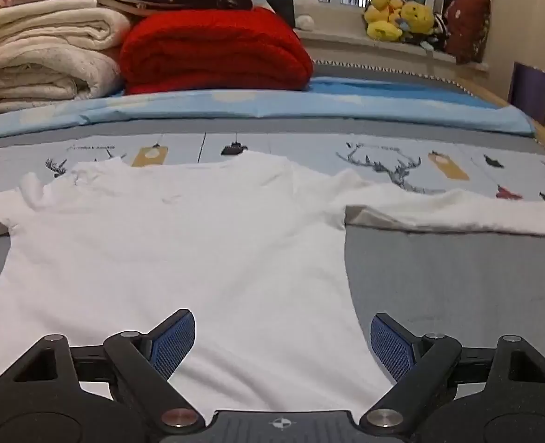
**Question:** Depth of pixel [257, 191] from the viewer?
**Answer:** 55.4 centimeters.

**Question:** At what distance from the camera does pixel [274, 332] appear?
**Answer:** 34.1 centimeters.

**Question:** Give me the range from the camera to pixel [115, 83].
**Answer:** 94.8 centimeters.

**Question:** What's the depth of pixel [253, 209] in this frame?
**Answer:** 51.6 centimeters.

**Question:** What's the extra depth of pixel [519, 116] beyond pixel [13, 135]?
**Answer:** 15.5 centimeters.

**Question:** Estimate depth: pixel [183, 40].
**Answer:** 86.1 centimeters.

